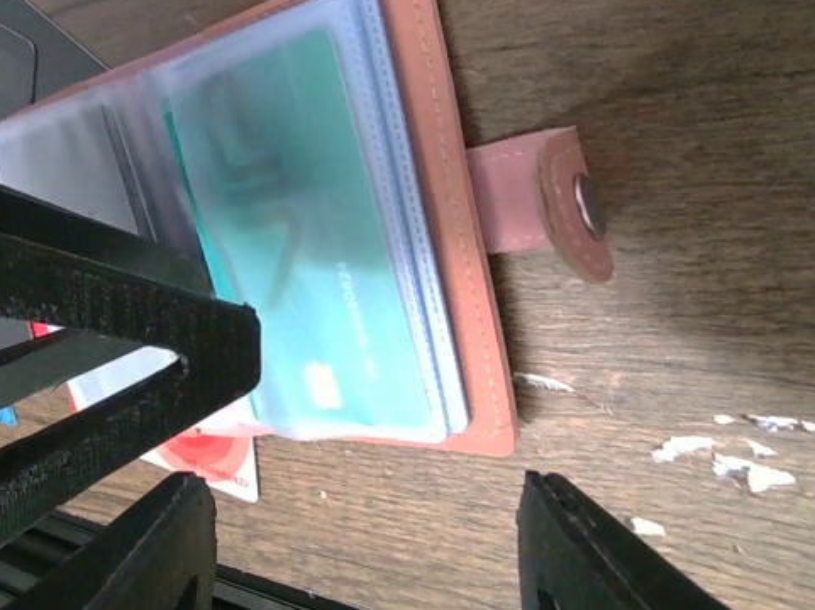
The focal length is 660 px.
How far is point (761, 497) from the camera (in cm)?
12.2
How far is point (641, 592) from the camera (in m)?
0.061
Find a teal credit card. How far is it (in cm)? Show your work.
Pixel: (263, 129)
Opposite edges: (244, 59), (343, 435)
Apparent size = sqrt((343 - 244)^2 + (435 - 59)^2) = 389 px
Physical size: about 8.8 cm
Distance = focal length * physical size / apparent size = 660 * 8.8 / 389 = 14.9 cm
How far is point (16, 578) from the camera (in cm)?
30.7
